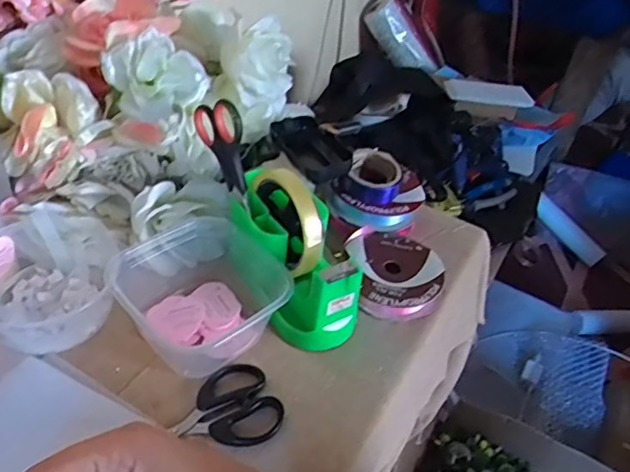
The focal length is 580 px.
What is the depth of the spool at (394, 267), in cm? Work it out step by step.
Opposite edges: (354, 264), (444, 264)
True span: about 8.3 cm
Span in pixels = 444 - 354 = 90 px
Distance from the camera = focal length * true span / span in pixels = 580 * 8.3 / 90 = 53.5 cm
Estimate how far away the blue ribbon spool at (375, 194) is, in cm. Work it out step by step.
Opposite edges: (345, 173), (409, 223)
True span: about 8.1 cm
Span in pixels = sqrt((409 - 345)^2 + (223 - 173)^2) = 81 px
Distance from the camera = focal length * true span / span in pixels = 580 * 8.1 / 81 = 58.0 cm
